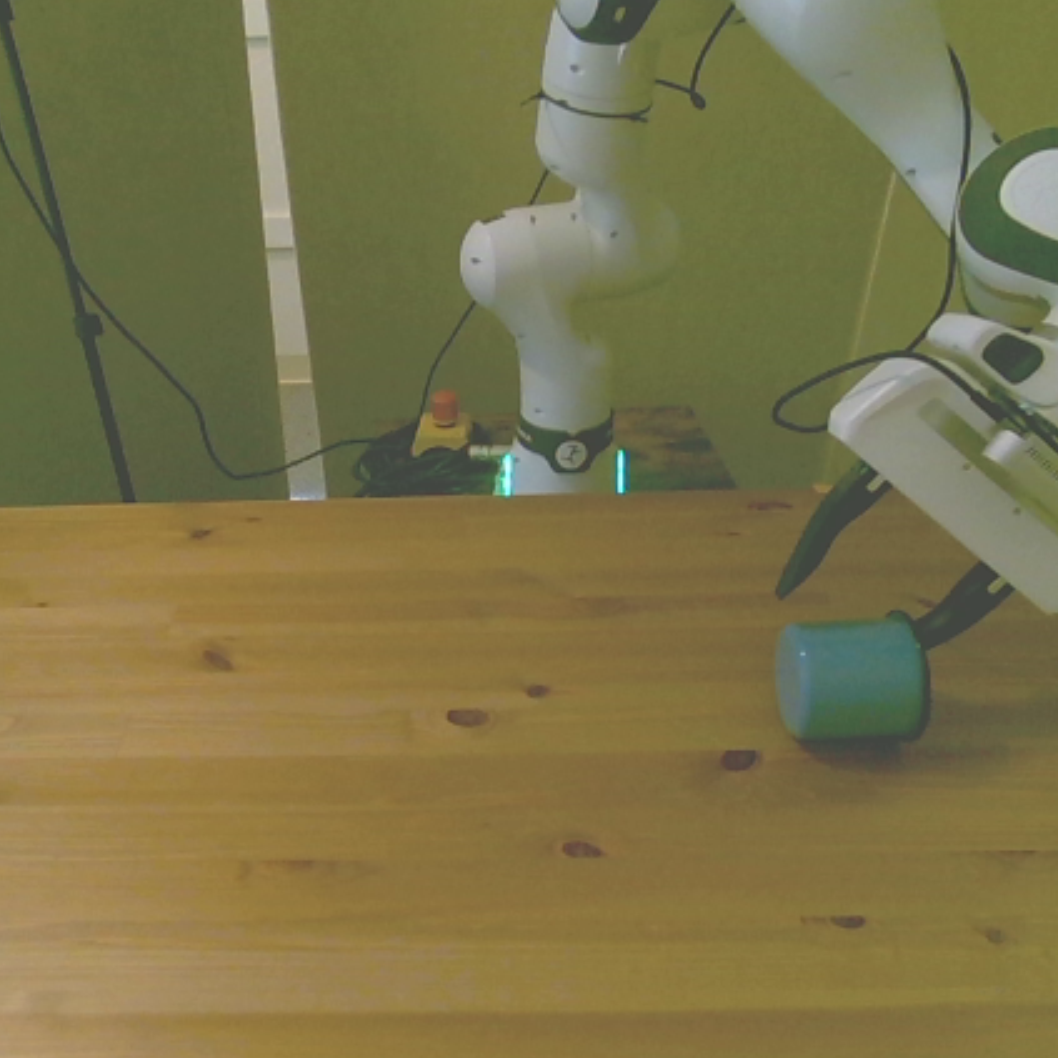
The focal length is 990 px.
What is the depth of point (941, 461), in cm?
60.6
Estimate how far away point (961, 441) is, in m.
0.603
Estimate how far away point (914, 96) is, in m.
0.706
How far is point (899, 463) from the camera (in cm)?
60.9
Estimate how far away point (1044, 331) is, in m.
0.588
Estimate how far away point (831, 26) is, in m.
0.666
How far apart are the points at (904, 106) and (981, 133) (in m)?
0.057
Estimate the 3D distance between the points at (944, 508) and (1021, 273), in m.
0.144
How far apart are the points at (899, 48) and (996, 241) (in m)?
0.187
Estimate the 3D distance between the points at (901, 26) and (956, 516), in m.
0.338
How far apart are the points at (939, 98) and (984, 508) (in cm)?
31.5
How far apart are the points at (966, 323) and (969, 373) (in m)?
0.029
